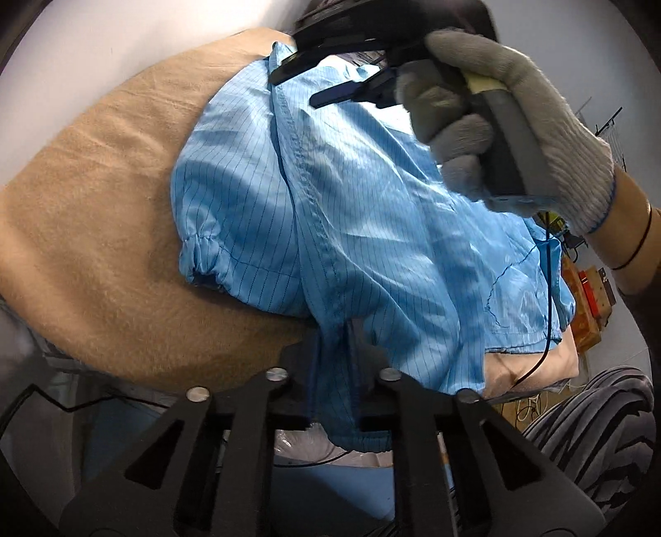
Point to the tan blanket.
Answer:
[95, 231]

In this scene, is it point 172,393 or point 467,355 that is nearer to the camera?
point 172,393

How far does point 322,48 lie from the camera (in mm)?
121

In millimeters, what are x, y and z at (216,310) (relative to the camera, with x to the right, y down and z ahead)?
(-55, 23, 113)

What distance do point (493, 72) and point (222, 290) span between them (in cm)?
17.8

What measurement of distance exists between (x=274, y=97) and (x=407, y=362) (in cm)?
22.8

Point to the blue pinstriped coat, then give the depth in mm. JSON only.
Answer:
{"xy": [372, 231], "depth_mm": 155}

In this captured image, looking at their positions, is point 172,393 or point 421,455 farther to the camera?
point 172,393

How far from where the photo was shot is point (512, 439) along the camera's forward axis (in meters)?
0.041

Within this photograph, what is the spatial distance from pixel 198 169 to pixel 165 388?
107mm

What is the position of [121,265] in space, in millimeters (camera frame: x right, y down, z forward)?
(-105, 2, 96)

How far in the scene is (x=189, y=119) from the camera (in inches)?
6.35

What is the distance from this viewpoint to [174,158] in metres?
0.138

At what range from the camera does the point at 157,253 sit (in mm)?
110

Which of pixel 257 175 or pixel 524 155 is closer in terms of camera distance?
pixel 524 155

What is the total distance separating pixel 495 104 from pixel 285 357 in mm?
149

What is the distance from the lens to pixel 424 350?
5.16 inches

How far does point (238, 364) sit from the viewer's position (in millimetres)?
106

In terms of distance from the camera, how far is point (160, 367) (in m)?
0.087
